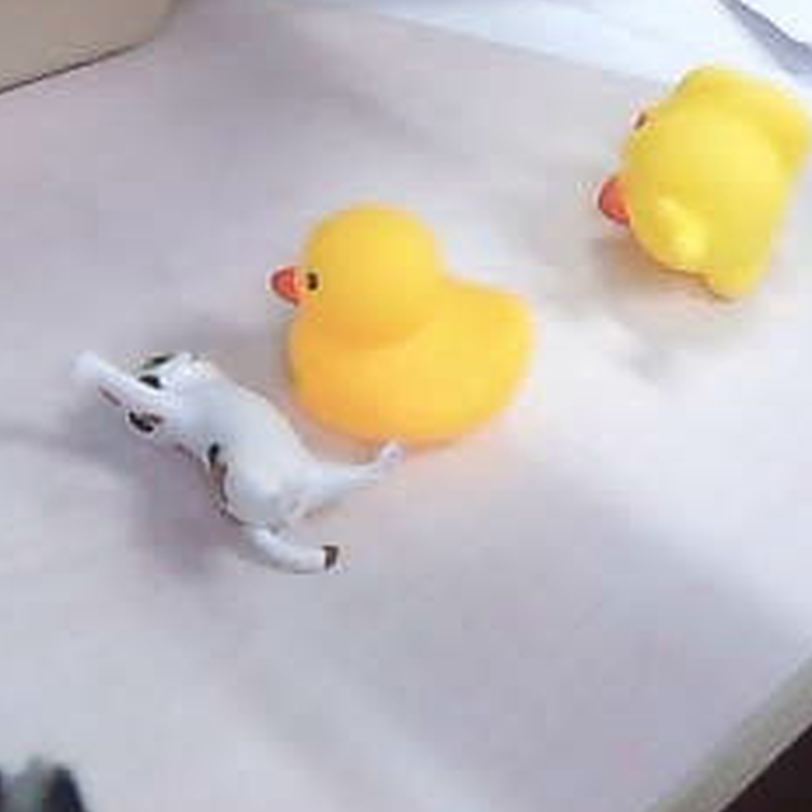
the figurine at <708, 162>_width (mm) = 35
